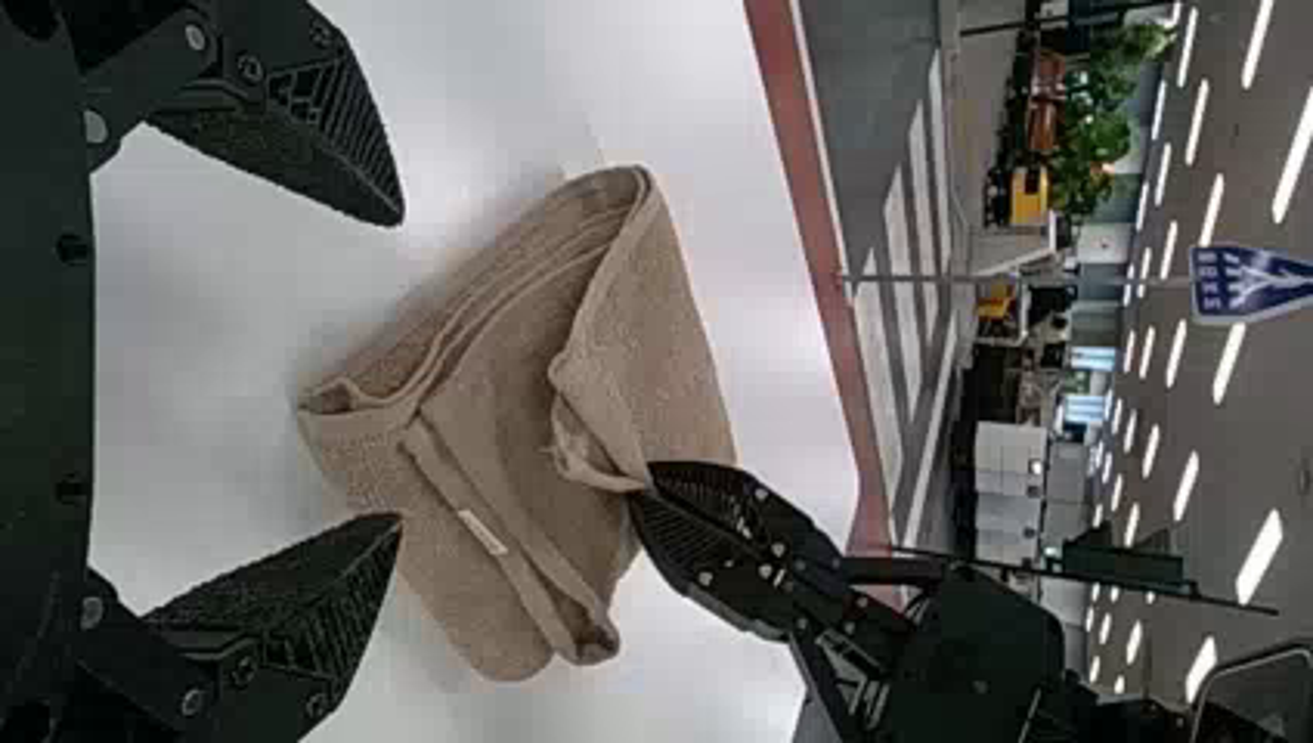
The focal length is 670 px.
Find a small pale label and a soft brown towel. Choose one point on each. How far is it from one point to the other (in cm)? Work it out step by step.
Small pale label: at (475, 524), depth ~ 28.7 cm
Soft brown towel: at (490, 425), depth ~ 28.8 cm
Gap across the image ~ 4.3 cm
Depth gap = 28.8 - 28.7 = 0.1 cm
Total distance = sqrt(gap across the image**2 + depth gap**2) = sqrt(4.3**2 + 0.1**2) = 4.3 cm
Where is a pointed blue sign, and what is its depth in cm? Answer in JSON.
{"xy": [1252, 283], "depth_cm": 265.8}
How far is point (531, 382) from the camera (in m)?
0.30
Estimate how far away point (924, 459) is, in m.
6.36
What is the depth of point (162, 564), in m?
0.21
